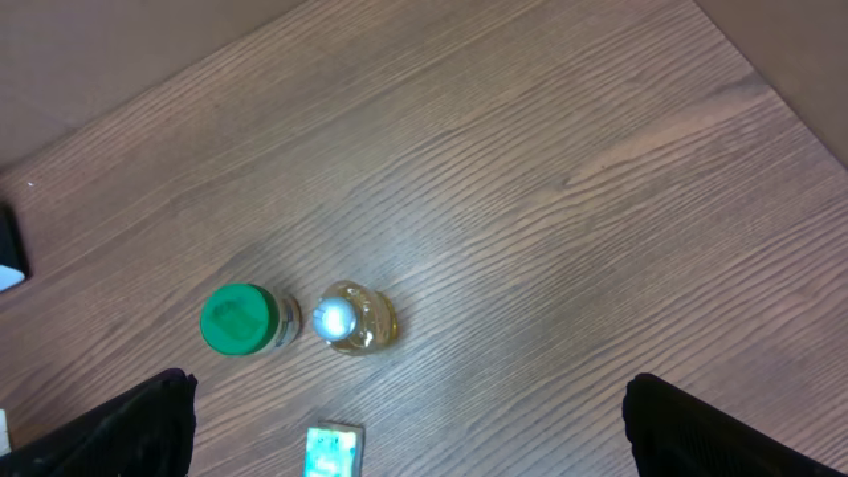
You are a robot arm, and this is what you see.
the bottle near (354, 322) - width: 0.060 metres
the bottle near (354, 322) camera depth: 0.371 metres
